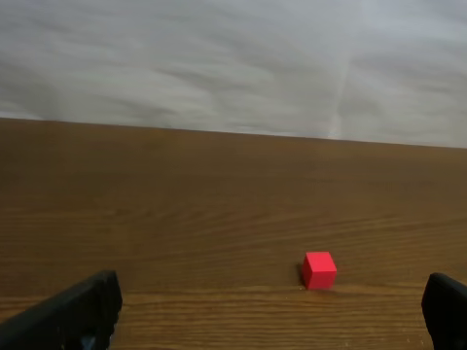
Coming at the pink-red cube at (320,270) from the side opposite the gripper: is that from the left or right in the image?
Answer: right
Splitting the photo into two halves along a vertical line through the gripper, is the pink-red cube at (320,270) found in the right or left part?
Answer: right
